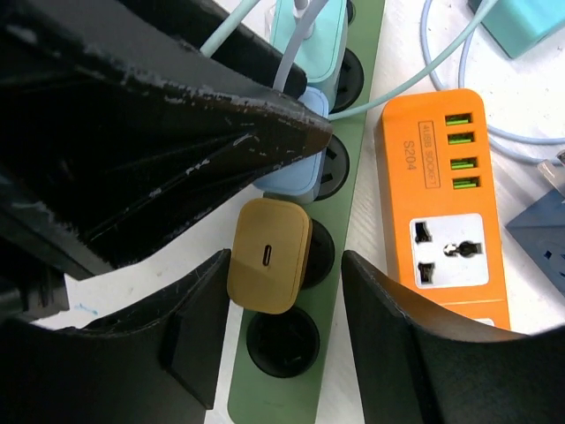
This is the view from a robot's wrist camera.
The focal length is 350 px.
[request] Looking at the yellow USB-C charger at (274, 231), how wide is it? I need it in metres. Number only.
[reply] 0.029
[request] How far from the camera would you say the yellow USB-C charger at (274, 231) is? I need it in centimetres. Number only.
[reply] 13.2
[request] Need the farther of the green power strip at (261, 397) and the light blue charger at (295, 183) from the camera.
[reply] green power strip
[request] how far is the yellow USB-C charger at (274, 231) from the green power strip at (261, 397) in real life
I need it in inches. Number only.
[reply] 3.8
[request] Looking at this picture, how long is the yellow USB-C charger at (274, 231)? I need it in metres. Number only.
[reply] 0.042
